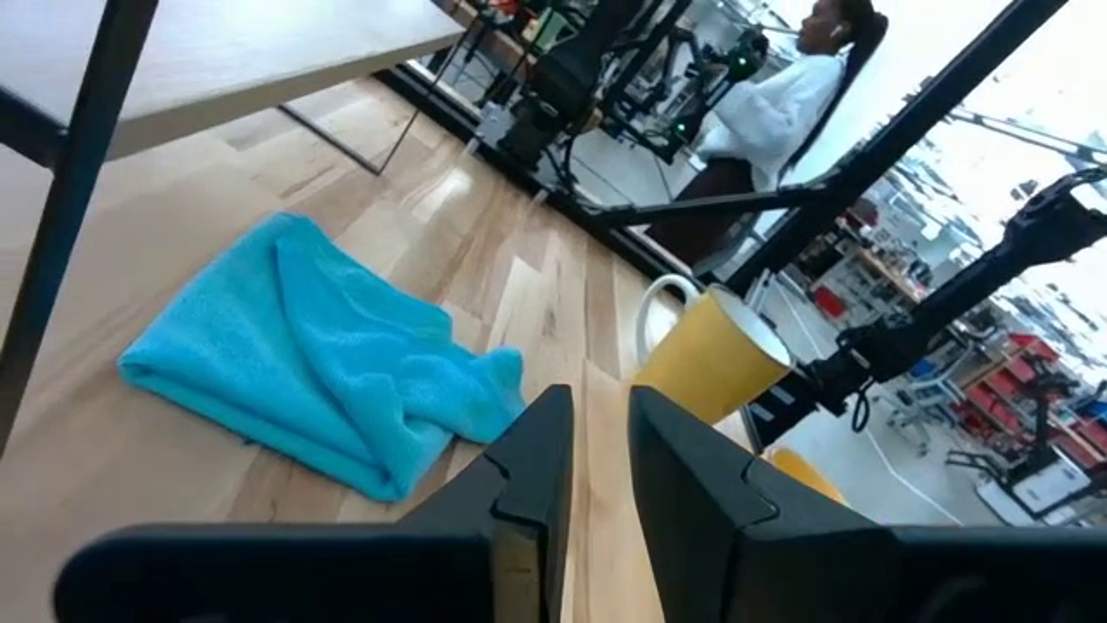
- the blue cloth width across (centimeters): 14.9
- sensor-to-blue cloth distance (centimeters): 27.8
